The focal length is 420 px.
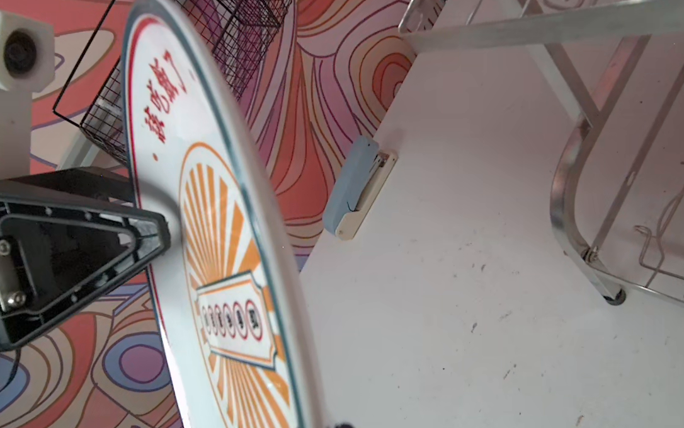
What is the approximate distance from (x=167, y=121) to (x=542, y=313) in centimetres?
39.3

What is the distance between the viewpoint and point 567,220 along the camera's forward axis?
1.027 feet

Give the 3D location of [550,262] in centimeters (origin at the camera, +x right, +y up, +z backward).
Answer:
(20.8, -4.6, -44.0)

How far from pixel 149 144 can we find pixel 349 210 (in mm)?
487

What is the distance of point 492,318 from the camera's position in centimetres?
45.6

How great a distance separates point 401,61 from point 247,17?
0.32 meters

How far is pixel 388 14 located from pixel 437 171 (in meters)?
0.34

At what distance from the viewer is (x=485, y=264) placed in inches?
19.24

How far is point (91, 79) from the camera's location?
1.765 feet

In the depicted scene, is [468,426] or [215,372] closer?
[215,372]

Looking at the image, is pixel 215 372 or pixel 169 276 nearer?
pixel 215 372

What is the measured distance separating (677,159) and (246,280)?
0.44 meters

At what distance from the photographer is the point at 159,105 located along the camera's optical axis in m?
0.15

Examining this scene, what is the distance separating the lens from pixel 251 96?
0.67m

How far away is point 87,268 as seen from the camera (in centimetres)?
19.8

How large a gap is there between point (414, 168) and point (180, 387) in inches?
19.67

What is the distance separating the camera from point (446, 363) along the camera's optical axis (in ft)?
1.54

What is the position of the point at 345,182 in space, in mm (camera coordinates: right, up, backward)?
(2, 45, -646)

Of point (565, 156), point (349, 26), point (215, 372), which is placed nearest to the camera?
point (215, 372)

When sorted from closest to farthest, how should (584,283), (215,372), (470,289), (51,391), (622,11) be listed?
(622,11) → (215,372) → (584,283) → (470,289) → (51,391)

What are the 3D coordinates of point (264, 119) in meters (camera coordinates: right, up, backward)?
(-0.132, 0.146, -0.692)

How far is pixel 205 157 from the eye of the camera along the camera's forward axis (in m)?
0.13

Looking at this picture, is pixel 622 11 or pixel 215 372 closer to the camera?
pixel 622 11
